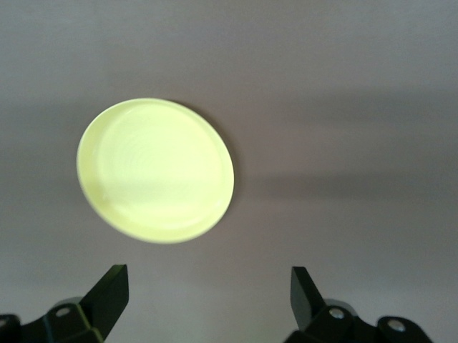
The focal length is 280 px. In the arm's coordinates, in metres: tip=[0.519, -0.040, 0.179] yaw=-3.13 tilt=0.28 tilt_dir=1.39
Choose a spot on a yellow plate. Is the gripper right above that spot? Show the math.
Yellow plate: at (154, 168)
Where the gripper would land: (227, 167)
Offset right in the image ≈ -0.090 m
Offset up in the image ≈ -0.005 m
Image right, in the arm's axes = (cos(yaw), sin(yaw)) = (cos(-3.13), sin(-3.13)) = (-1.000, -0.012)
Image up, in the arm's axes = (-sin(yaw), cos(yaw)) = (0.012, -1.000)
Move = offset right × image right + offset up × image up = -0.090 × (-1.000, -0.012) + (-0.005) × (0.012, -1.000) = (0.090, 0.006) m
Goal = tip + move = (0.519, -0.040) + (0.090, 0.006) = (0.609, -0.034) m
Length of the move = √(0.090² + 0.006²) = 0.090 m
Lined up (within 0.02 m)? 0.090 ≥ 0.02, so no
